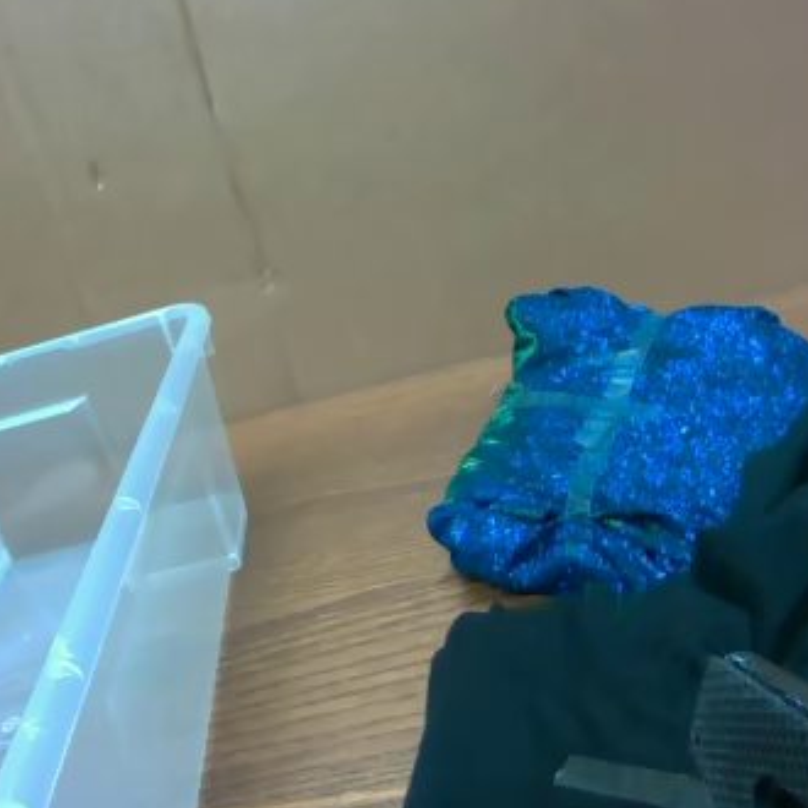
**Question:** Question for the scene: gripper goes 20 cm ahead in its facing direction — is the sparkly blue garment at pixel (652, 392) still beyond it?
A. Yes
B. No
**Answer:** A. Yes

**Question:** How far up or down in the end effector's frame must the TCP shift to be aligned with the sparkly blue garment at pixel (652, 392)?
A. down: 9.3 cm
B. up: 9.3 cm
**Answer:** A. down: 9.3 cm

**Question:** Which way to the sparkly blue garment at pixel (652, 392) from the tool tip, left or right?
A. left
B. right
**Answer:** B. right

